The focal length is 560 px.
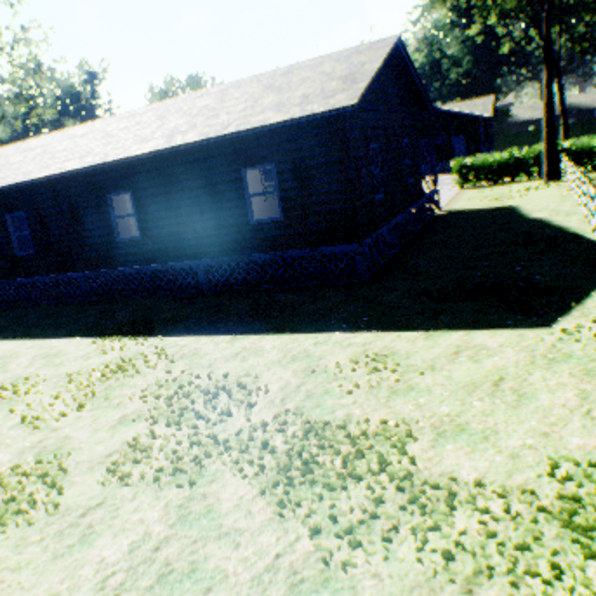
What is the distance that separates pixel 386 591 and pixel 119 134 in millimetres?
17628

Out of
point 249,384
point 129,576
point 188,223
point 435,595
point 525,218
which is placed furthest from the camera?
point 525,218

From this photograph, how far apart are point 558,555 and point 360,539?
1547 mm

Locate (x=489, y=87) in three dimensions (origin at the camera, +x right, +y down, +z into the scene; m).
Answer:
(25.46, -28.96, 82.08)

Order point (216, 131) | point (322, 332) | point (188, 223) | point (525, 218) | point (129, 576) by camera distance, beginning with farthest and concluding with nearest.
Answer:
point (525, 218) → point (188, 223) → point (216, 131) → point (322, 332) → point (129, 576)

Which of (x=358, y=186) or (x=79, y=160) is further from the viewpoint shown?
(x=79, y=160)

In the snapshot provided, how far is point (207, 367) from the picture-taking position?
1040 cm

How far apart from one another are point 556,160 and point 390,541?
31.4 meters

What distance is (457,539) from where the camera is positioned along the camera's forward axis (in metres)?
5.09

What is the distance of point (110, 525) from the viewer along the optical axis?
5.76 metres

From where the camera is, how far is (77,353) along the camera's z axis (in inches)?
496

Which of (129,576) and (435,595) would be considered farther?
(129,576)

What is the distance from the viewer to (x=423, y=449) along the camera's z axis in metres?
6.68

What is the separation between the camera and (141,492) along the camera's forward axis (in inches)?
250

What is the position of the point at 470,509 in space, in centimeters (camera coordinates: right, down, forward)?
(152, 194, 538)

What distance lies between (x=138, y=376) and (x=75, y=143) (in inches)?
514

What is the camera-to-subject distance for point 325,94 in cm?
1453

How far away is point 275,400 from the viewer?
852 centimetres

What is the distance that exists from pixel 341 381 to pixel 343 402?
0.79 metres

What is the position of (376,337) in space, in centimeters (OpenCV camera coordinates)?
(138, 75, 1082)

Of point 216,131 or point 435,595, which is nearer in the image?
point 435,595

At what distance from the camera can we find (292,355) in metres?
10.5

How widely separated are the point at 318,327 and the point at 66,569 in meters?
7.62
